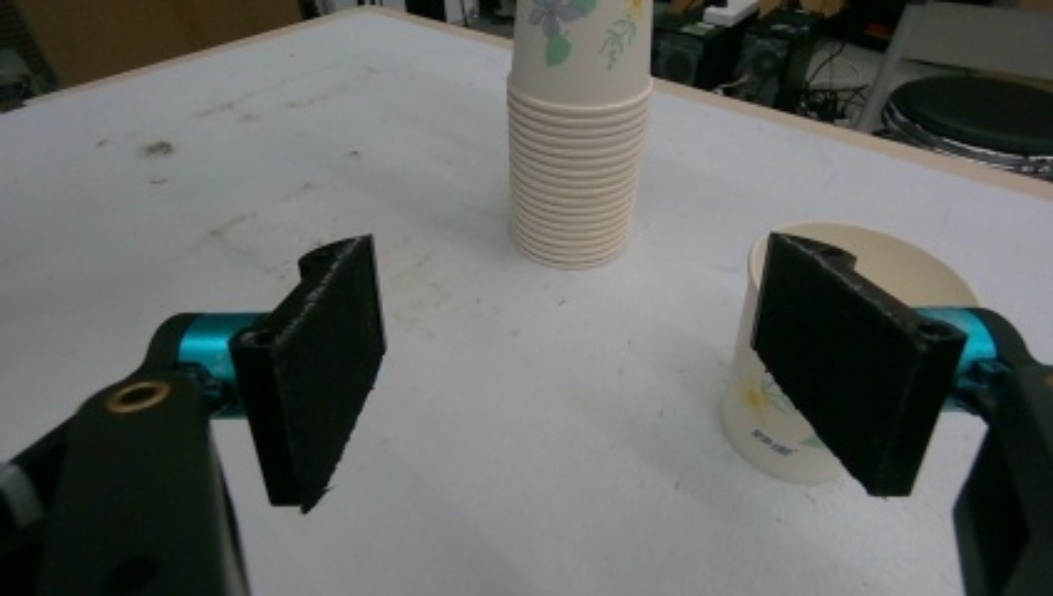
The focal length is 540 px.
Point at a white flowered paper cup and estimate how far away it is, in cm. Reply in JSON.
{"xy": [582, 38], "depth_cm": 22.5}
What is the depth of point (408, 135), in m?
0.429
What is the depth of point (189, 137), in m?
0.430
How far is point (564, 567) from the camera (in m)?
0.188
